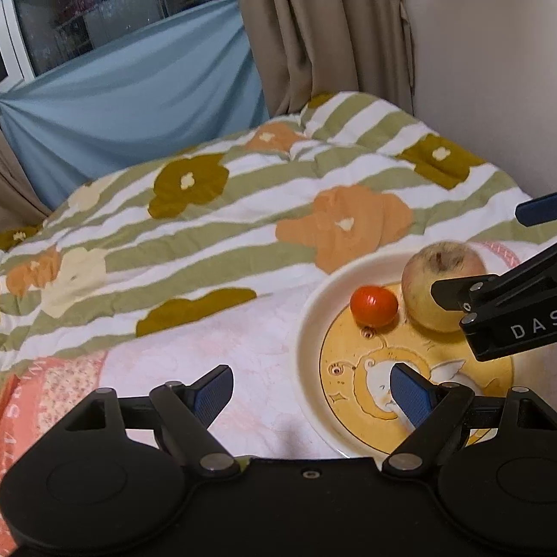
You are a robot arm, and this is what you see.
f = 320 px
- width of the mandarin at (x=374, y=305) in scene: 0.038 m.
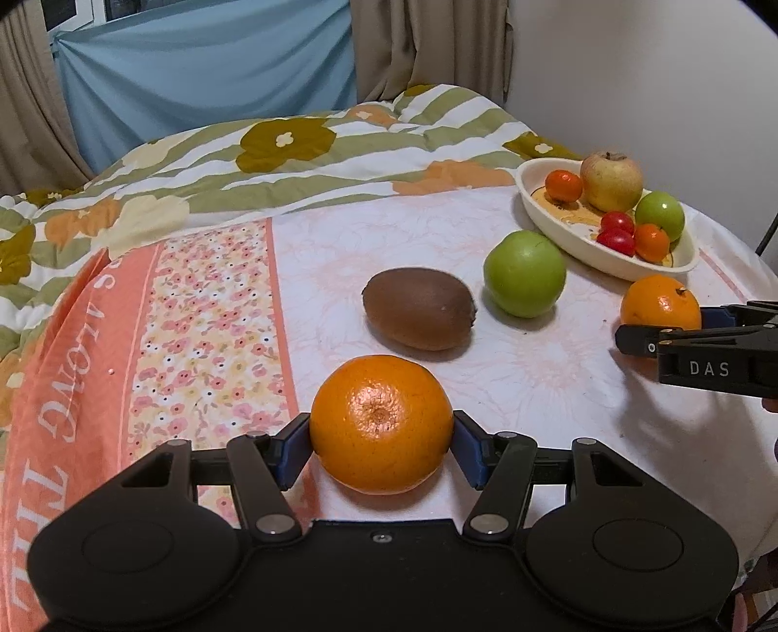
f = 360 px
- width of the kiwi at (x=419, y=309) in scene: 0.063 m.
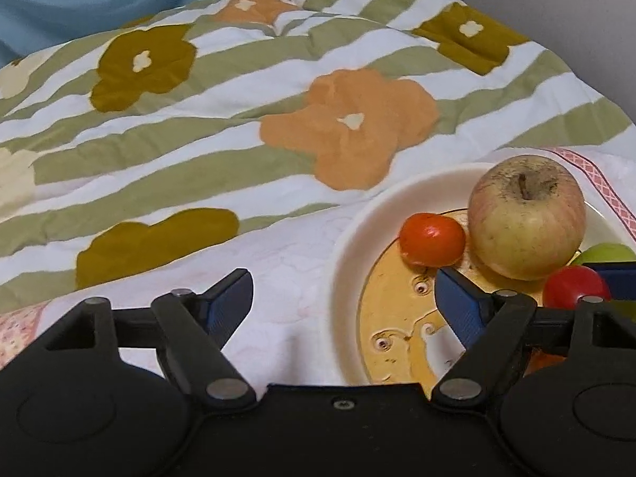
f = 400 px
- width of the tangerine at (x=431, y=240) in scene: 0.039 m.
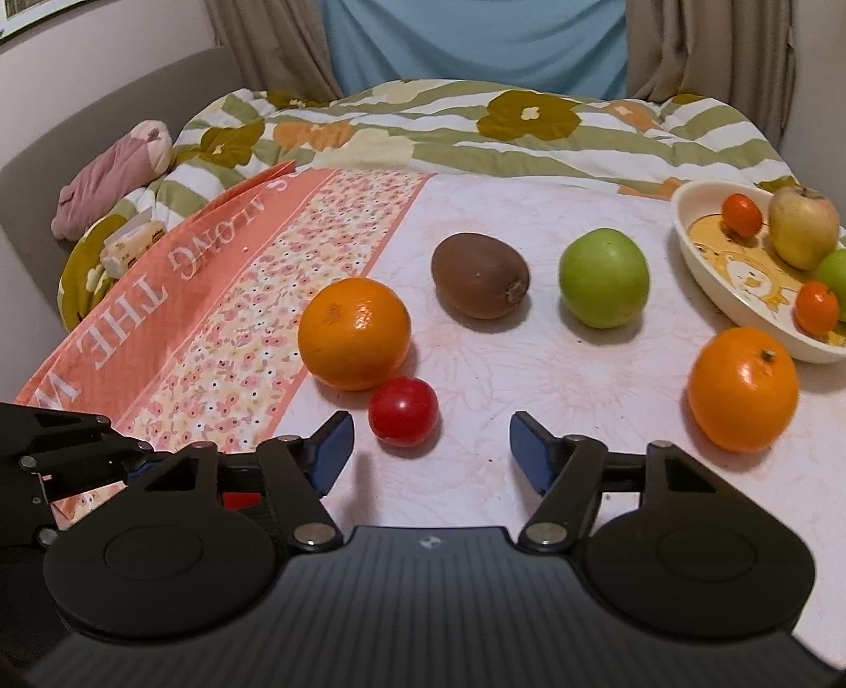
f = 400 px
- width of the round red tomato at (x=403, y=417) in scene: 0.032 m.
